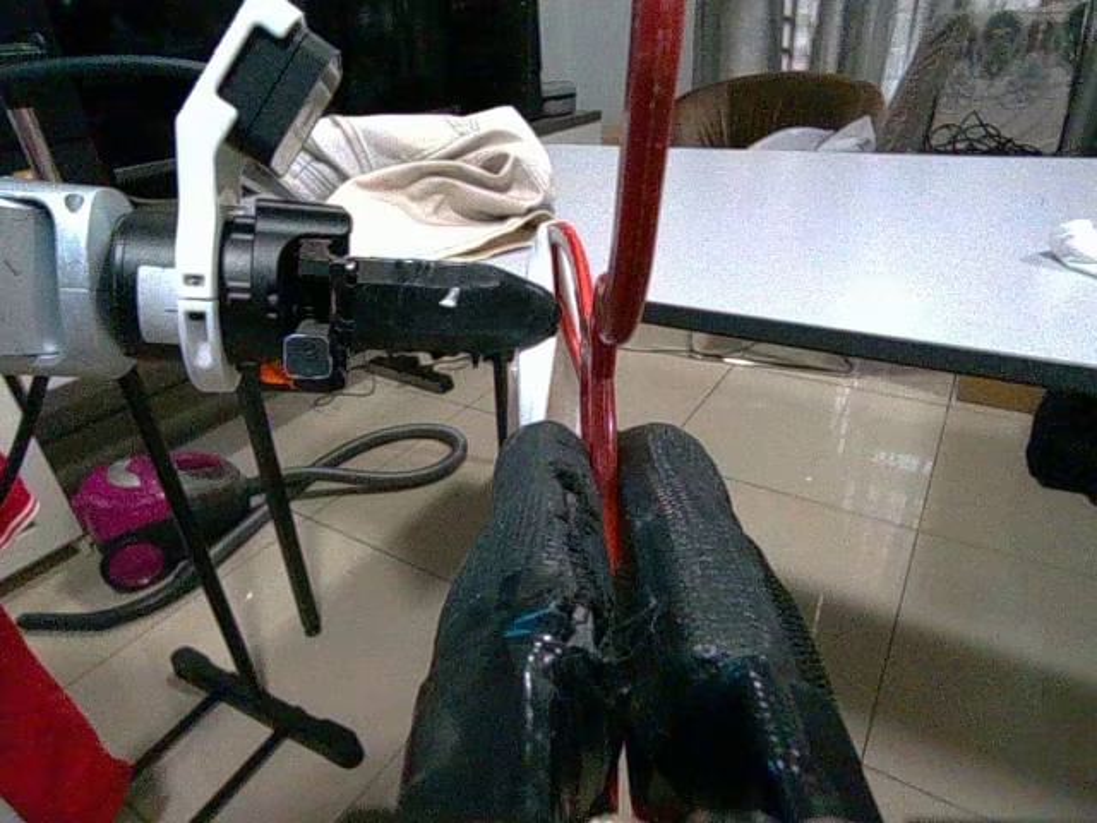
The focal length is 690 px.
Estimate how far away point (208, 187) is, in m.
0.20
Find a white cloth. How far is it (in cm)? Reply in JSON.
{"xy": [436, 187], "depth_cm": 73.5}
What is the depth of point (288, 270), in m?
0.21
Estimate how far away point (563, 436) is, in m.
0.08
